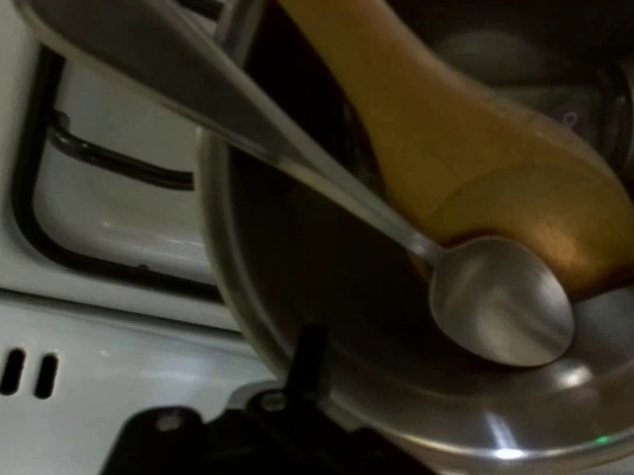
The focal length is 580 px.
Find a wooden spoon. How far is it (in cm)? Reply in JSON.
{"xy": [465, 146], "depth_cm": 15.4}
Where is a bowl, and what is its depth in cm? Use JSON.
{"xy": [354, 344], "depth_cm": 18.2}
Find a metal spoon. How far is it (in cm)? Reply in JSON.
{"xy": [502, 304], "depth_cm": 18.9}
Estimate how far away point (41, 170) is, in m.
0.214
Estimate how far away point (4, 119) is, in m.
0.200
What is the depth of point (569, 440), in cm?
17.5
